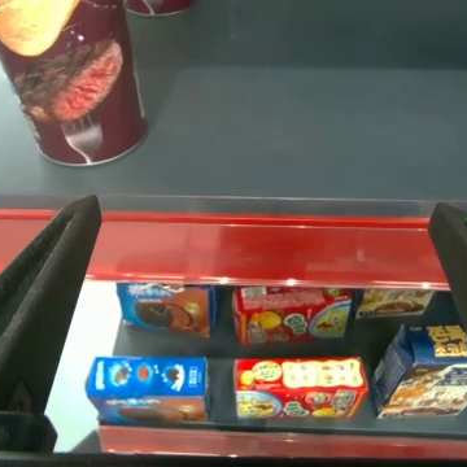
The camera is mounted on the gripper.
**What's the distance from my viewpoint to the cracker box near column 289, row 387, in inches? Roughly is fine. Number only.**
19

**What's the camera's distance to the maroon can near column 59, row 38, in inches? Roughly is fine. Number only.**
7

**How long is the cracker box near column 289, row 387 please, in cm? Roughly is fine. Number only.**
15

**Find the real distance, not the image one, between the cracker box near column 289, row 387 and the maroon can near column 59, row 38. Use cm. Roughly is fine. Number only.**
41

